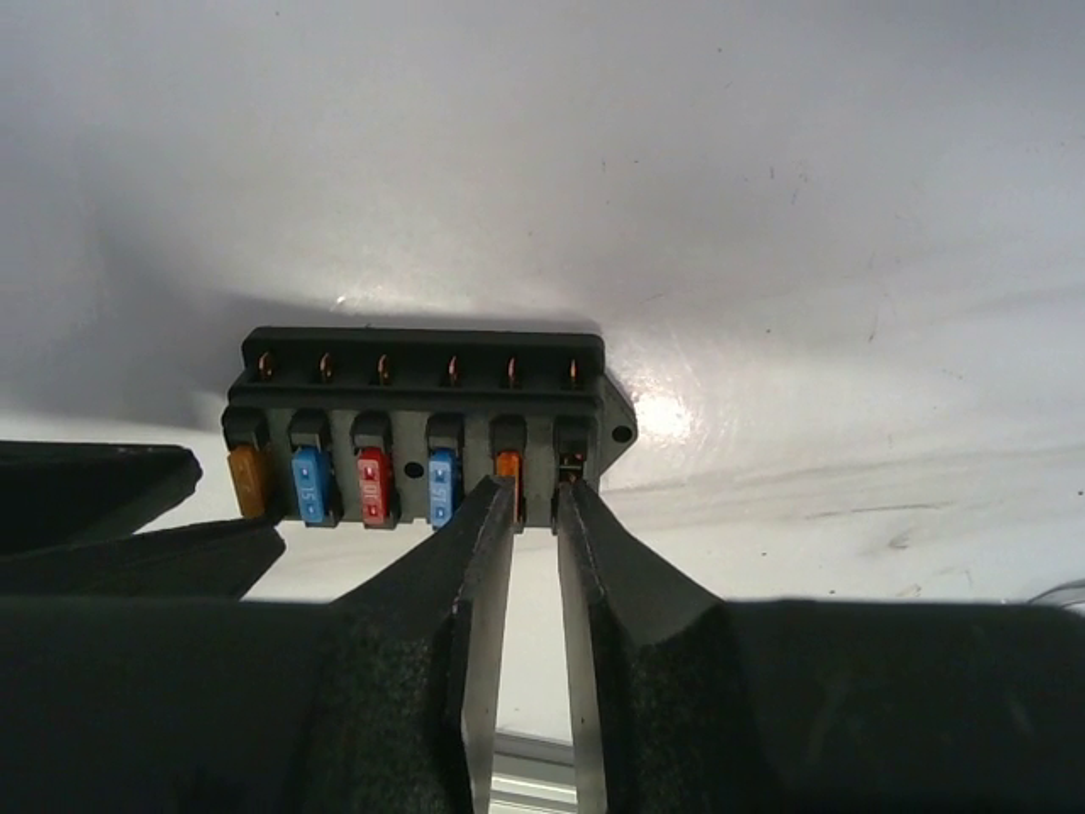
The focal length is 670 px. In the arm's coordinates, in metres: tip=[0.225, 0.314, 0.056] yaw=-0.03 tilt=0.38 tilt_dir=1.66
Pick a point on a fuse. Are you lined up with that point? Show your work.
Fuse: at (311, 465)
Going straight down, the gripper lands at: (527, 457)
Gap right in the picture ~ -0.051 m
Gap up in the picture ~ 0.001 m
Picture right, in the arm's axes = (cos(yaw), sin(yaw)) = (cos(-0.03), sin(-0.03)) = (1.000, -0.030)
Picture up, in the arm's axes = (-sin(yaw), cos(yaw)) = (0.030, 1.000)
Move = gap right * picture right + gap up * picture up = -0.051 * (1.000, -0.030) + 0.001 * (0.030, 1.000) = (-0.051, 0.003) m
Goal = tip + move = (0.225, 0.314) + (-0.051, 0.003) = (0.174, 0.317) m
Distance to move = sqrt((-0.051)**2 + 0.003**2) = 0.051 m
Lined up (within 0.02 m)? 0.051 >= 0.02, so no
